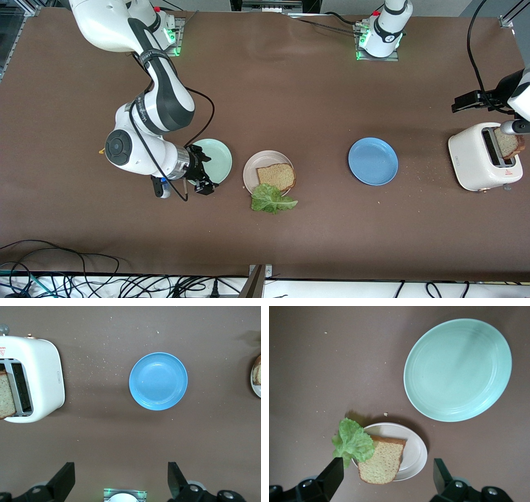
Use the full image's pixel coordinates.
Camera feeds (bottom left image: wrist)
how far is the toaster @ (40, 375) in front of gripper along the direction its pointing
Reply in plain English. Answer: Close to 25.4 cm.
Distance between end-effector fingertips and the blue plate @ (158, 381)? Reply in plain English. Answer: My estimate: 42.6 cm.
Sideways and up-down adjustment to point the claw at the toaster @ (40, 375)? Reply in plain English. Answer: 22.7 cm to the left and 12.0 cm up to line up with the toaster @ (40, 375).
